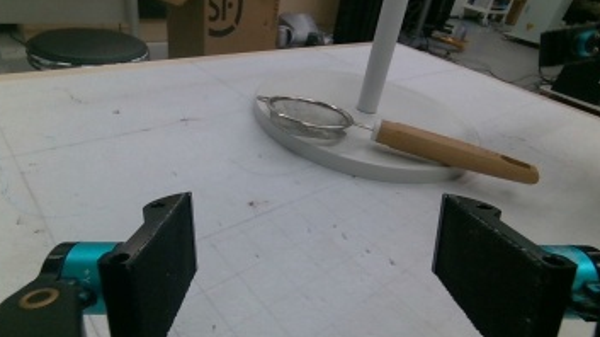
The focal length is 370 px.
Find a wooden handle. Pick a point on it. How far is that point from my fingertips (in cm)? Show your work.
Where the fingertips would meet: at (312, 225), depth ≈ 11.4 cm
Wooden handle: at (417, 142), depth ≈ 27.4 cm
Ahead = object depth - fingertip depth = 27.4 - 11.4 = 16.0 cm
Right of the fingertips ≈ 9.2 cm
Down from the fingertips ≈ -5.1 cm
Total distance = √(ahead² + right² + down²) = √(16.0² + 9.2² + (-5.1)²) = 19.1 cm
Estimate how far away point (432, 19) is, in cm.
349.8
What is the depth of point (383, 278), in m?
0.197
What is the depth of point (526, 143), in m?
0.372
